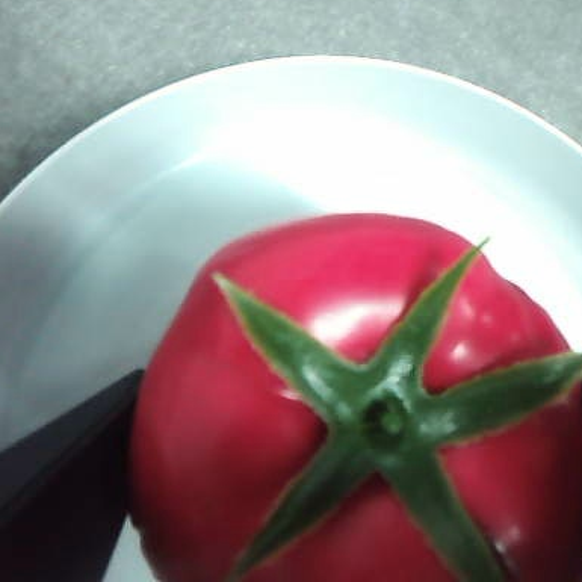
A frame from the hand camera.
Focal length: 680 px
Should a person facing the camera turn right to look at the plate at 59,298?

Yes

If air were blown at the plate at 59,298 from the photo's middle outward, which way would the plate at 59,298 be pushed, left or right?

Left

